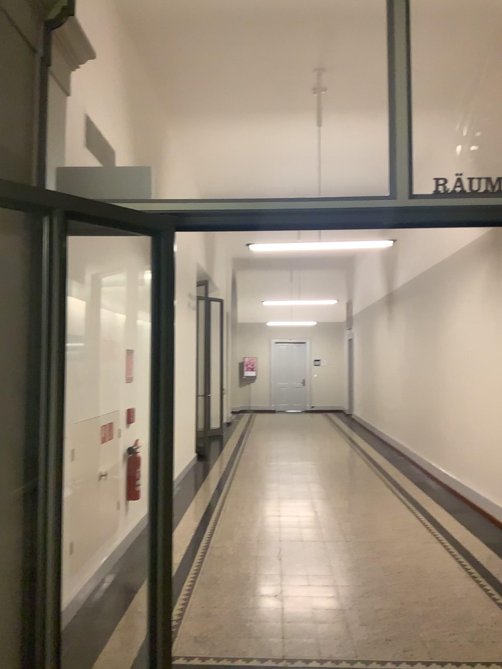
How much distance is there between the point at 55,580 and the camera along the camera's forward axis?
159cm

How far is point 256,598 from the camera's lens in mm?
3750

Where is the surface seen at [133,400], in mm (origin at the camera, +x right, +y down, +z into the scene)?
(-402, 251, 1915)

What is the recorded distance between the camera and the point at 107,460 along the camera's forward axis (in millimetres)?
1737

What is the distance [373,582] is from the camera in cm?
397

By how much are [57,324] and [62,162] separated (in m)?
1.14

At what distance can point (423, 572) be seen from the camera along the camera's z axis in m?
4.16

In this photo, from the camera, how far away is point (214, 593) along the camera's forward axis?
3.83m

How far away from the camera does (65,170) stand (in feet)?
6.63

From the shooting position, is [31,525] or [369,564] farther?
[369,564]

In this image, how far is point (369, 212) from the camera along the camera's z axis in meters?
1.99

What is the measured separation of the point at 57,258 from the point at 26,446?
2.22 ft

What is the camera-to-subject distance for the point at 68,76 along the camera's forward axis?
2336 millimetres

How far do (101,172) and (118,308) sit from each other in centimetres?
61

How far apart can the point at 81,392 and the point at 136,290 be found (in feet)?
1.33

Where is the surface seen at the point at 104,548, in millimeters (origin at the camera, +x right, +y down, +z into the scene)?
(-449, 684, 1714)

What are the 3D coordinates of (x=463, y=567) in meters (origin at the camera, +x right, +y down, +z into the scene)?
(1.65, 1.86, 4.30)

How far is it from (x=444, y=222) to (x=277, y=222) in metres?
0.59

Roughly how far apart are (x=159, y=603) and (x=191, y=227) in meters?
1.24
